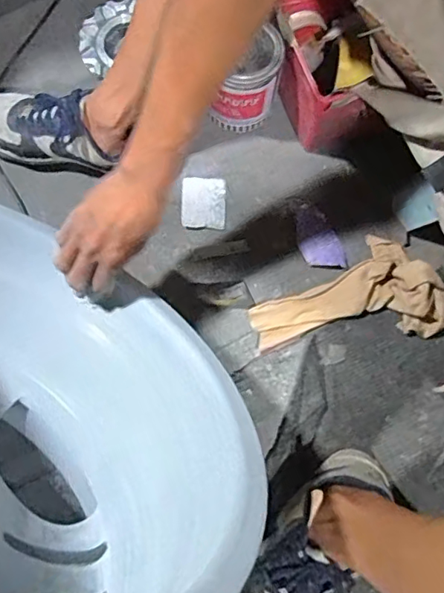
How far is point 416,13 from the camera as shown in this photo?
419 millimetres

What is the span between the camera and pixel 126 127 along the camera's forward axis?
0.61m

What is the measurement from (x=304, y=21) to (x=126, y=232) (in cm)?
40.7

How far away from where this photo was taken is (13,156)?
2.225 ft

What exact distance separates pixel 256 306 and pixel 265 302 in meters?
0.01

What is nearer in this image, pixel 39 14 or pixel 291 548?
pixel 291 548

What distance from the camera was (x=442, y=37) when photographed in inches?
16.62

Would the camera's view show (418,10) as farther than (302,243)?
No

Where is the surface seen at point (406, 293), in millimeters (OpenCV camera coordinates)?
(220, -9, 648)

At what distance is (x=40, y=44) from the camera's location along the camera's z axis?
71.3cm

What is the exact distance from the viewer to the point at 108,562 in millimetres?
508

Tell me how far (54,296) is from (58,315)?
0.02 meters

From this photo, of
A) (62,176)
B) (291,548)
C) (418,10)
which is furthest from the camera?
(62,176)

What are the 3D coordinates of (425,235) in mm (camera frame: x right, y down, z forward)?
(272, -85, 710)

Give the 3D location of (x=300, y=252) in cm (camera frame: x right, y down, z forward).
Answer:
(10.2, -6.2, 69.3)

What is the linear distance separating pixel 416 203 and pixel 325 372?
0.795ft

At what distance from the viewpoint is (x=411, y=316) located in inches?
26.12

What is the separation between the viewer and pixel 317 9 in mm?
655

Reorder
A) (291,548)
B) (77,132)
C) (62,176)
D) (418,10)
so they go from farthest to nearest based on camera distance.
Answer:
1. (62,176)
2. (77,132)
3. (291,548)
4. (418,10)

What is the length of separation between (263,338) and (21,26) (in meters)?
0.57

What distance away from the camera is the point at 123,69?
1.855ft

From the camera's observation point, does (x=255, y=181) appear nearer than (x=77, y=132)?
No

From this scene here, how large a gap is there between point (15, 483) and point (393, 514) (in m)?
0.41
